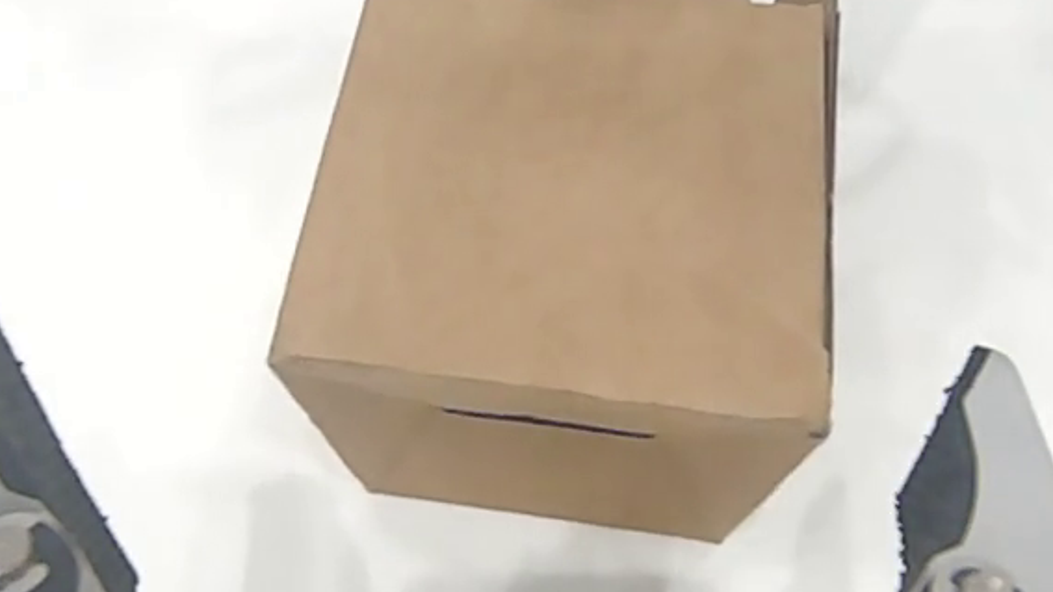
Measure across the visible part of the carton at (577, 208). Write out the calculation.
Real size ≈ 7.3 cm
Opposite edges: (314, 182), (830, 234)
Size in pixels = √((830 - 314)² + (234 - 182)²) = 519 px
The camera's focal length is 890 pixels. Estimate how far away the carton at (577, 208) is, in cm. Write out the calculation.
Distance from the camera = focal length · real size / size in pixels = 890 · 7.3 / 519 = 12.5 cm
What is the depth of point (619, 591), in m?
0.19
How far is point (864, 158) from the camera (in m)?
0.23
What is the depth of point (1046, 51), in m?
0.25
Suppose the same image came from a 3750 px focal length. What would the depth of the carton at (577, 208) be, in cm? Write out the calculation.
Distance from the camera = focal length · real size / size in pixels = 3750 · 7.3 / 519 = 52.7 cm
